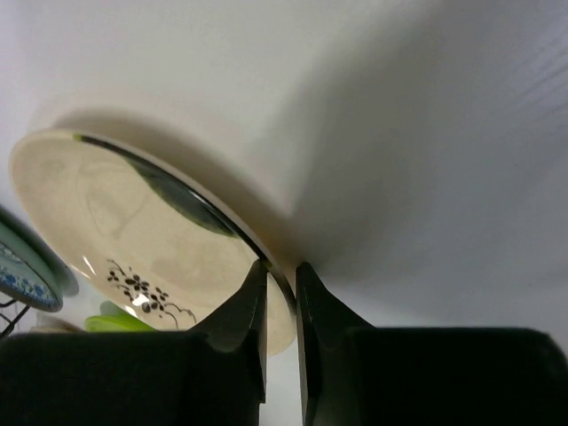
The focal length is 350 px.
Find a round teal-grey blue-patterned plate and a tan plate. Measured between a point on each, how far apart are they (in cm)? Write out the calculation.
Round teal-grey blue-patterned plate: at (28, 280), depth ≈ 27.2 cm
Tan plate: at (154, 241), depth ≈ 17.1 cm
Offset across the image ≈ 14.4 cm
Depth offset = 27.2 − 17.1 = 10.1 cm
Total distance = √(offset across the image² + depth offset²) = √(14.4² + 10.1²) = 17.6 cm
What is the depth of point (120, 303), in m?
0.217
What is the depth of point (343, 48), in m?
0.081
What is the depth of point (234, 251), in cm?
14.9
